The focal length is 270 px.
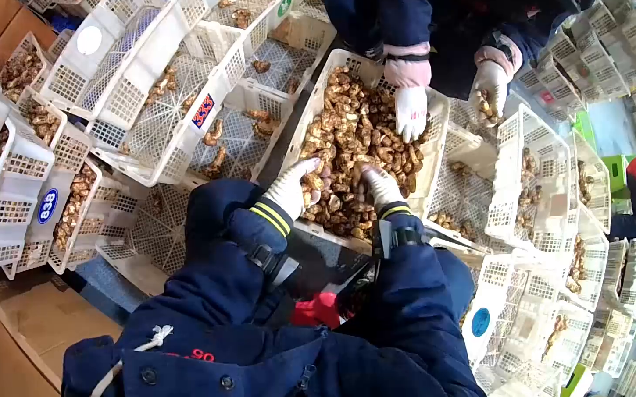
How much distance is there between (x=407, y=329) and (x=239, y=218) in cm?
29.4

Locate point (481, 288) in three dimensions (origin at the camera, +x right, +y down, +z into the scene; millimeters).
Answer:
(545, 283, 727)

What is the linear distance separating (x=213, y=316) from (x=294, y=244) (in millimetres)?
588

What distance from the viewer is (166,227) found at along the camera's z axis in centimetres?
84.6

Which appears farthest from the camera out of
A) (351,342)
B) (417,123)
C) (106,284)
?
(106,284)

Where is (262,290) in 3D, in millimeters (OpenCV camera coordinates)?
(-87, 146, 401)

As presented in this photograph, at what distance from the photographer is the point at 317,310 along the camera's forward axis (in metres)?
0.757

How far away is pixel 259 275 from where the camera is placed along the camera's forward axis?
393 millimetres

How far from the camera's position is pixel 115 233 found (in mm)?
776

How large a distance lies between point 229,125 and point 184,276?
70.3 cm

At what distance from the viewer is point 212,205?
1.479 feet

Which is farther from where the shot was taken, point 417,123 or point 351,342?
point 417,123

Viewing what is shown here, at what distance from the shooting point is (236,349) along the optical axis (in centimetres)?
22.4

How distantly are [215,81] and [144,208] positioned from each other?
0.571m

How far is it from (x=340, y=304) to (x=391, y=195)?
0.460m

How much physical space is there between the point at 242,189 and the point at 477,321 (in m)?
0.773

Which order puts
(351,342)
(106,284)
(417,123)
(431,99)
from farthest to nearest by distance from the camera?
1. (106,284)
2. (431,99)
3. (417,123)
4. (351,342)

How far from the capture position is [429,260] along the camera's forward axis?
0.410 metres

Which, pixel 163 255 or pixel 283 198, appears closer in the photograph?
pixel 283 198

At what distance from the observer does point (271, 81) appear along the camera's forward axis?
96.0 centimetres

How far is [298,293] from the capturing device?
892 mm

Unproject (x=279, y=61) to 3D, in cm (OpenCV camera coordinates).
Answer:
(-14.6, -55.5, 97.8)
